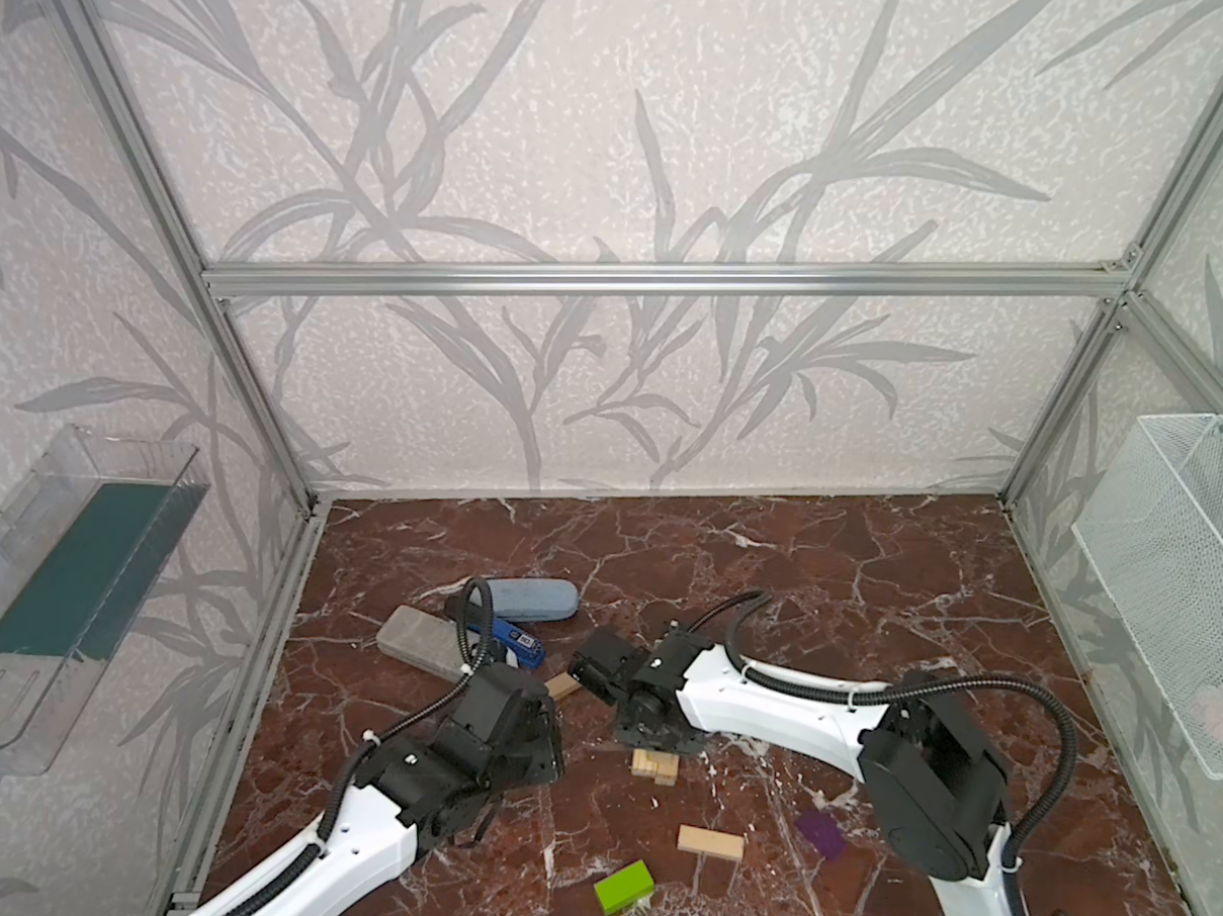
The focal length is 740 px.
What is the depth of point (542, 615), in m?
1.066
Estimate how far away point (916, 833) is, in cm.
52.3
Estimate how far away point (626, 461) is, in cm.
123.8
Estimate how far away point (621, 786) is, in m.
0.923
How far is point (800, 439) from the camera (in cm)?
121.0
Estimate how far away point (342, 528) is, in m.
1.210
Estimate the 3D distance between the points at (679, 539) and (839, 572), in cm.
25.2
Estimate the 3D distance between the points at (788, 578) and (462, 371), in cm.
58.0
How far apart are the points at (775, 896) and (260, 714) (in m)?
0.695
